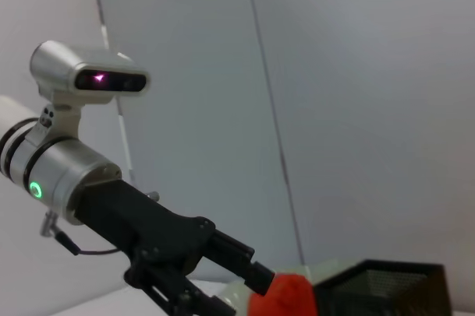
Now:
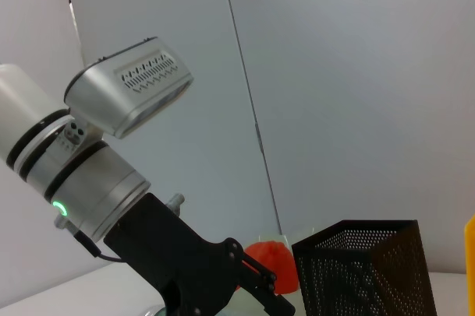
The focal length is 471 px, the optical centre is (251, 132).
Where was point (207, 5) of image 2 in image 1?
[234, 31]
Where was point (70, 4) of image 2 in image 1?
[103, 26]
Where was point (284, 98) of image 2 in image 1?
[308, 126]
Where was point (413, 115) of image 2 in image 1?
[442, 149]
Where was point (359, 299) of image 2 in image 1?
out of view
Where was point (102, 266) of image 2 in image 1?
[123, 287]
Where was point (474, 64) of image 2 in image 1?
out of view
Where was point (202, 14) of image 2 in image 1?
[229, 40]
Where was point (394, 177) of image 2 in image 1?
[421, 212]
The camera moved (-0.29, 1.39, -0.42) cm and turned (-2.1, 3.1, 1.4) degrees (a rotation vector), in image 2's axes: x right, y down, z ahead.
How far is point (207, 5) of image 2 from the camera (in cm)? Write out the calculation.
Same point in image 1: (234, 31)
Lens distortion: small
With the camera's turn undone = (234, 31) rotated by (2.1, -3.1, -1.4) degrees = (205, 13)
Disparity in y = 13 - 5 = 8 px, too small to triangulate
Estimated depth ~ 73.3 cm
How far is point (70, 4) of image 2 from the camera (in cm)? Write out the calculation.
Same point in image 1: (103, 26)
Lens distortion: small
With the camera's turn undone = (103, 26) rotated by (2.1, -3.1, -1.4) degrees = (70, 10)
Disparity in y = 10 - 4 = 6 px, too small to triangulate
Estimated depth ~ 97.9 cm
